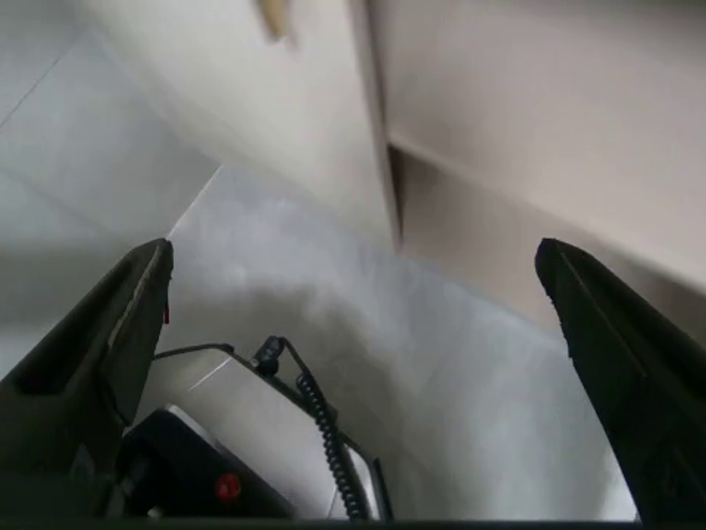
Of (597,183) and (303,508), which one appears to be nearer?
(597,183)

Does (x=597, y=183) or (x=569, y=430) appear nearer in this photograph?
(x=597, y=183)

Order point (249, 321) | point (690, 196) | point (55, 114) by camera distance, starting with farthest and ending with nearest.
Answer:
point (249, 321) > point (55, 114) > point (690, 196)

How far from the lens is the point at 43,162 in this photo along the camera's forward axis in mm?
643

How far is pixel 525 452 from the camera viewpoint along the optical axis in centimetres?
75.2

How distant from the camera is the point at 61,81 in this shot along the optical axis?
1.997 feet

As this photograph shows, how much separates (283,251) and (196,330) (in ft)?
0.729

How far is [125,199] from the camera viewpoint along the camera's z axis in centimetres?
79.4

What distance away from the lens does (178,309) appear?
0.905m

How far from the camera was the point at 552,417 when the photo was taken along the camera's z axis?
0.759 meters

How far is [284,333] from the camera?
861mm

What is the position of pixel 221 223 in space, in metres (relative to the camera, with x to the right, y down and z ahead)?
(-0.259, -0.082, 0.934)

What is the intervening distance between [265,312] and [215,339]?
0.351ft

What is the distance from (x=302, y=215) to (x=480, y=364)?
1.341ft

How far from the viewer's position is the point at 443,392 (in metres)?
0.793

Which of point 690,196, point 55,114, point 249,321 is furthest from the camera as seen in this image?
point 249,321

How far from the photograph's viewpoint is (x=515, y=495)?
739 millimetres

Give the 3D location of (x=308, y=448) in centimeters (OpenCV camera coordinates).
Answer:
(-6.9, 28.0, 73.2)

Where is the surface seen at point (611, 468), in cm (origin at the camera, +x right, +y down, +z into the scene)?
(37.8, 30.0, 72.7)

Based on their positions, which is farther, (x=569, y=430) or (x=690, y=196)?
(x=569, y=430)

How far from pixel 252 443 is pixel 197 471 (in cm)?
9.0

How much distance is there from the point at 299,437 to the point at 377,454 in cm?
13.7

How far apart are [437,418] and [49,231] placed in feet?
2.227
